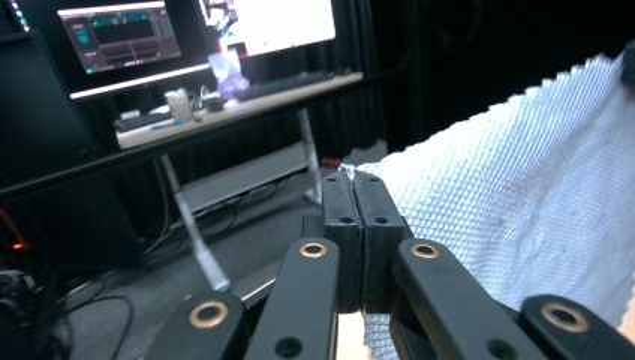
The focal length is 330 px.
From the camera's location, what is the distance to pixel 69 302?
1522 mm

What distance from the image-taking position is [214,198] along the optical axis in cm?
166.0

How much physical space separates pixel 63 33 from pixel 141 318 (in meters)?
1.132

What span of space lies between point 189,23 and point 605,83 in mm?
1544

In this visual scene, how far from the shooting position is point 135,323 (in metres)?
1.332

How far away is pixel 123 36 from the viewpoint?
1267mm

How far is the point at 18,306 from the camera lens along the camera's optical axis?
123.0 cm

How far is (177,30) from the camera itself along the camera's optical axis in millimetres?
1381

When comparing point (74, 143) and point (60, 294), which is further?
point (60, 294)

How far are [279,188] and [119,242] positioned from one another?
1063 mm

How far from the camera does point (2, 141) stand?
1327 millimetres

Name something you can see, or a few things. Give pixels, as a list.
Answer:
- cloth [509, 203]

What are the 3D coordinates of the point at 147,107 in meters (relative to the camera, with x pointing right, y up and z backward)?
(-0.836, 0.359, -1.587)

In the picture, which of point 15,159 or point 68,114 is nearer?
point 68,114

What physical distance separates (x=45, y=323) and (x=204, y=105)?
1.064m

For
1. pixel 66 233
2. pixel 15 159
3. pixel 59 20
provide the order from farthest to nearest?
pixel 66 233 → pixel 15 159 → pixel 59 20

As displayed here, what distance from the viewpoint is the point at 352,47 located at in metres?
2.389

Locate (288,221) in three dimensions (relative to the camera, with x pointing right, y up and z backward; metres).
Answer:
(-0.169, -0.232, -1.860)
